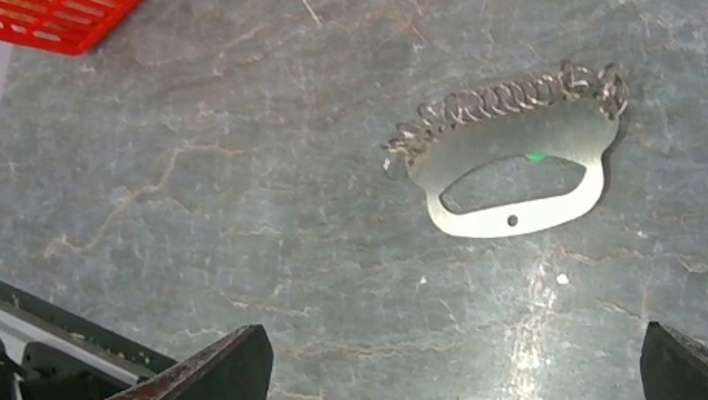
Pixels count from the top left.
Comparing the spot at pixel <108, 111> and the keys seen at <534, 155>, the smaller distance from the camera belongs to the keys seen at <534, 155>.
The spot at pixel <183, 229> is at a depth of 591 mm.
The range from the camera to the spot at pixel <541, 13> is 432 mm.
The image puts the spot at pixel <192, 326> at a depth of 570 mm.
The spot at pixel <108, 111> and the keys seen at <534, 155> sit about 421 mm from each other.
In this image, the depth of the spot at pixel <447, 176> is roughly 453 mm.
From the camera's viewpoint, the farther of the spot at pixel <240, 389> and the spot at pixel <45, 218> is the spot at pixel <45, 218>.
